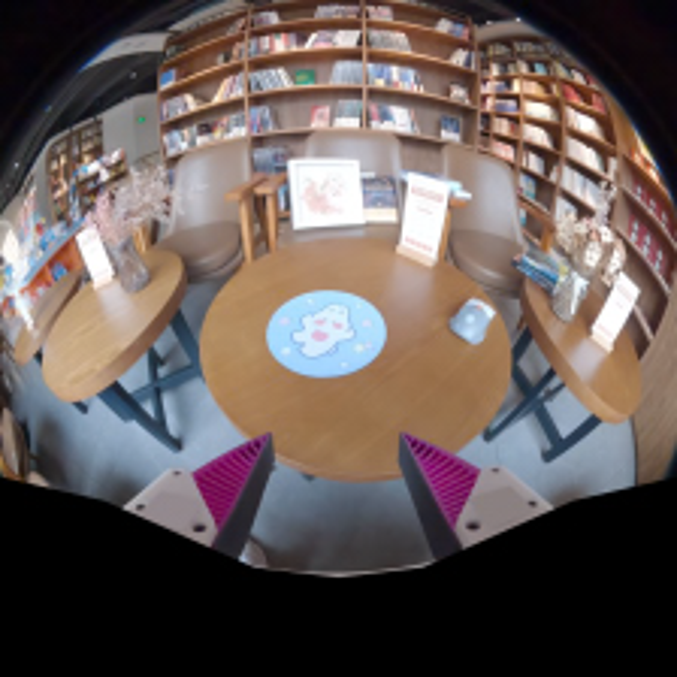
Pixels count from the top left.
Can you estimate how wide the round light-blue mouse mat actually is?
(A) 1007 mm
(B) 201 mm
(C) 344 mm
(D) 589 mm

(B) 201 mm

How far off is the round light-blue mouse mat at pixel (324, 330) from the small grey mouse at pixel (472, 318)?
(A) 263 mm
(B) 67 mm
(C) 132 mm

(A) 263 mm

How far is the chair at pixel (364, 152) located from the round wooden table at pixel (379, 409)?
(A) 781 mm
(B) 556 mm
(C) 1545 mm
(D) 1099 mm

(D) 1099 mm

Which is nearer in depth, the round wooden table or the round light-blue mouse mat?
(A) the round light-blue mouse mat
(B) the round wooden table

(B) the round wooden table

